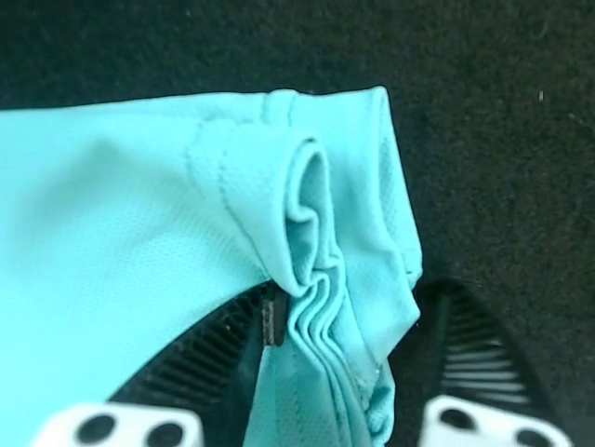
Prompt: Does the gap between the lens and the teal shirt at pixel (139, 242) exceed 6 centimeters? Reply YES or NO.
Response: YES

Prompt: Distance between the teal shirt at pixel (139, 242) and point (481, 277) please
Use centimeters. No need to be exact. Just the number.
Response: 10

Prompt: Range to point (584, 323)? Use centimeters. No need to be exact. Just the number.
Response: 12

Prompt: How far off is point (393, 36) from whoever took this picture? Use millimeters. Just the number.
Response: 103

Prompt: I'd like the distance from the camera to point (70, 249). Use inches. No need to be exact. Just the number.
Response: 4

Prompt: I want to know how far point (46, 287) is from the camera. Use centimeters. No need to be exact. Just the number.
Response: 12

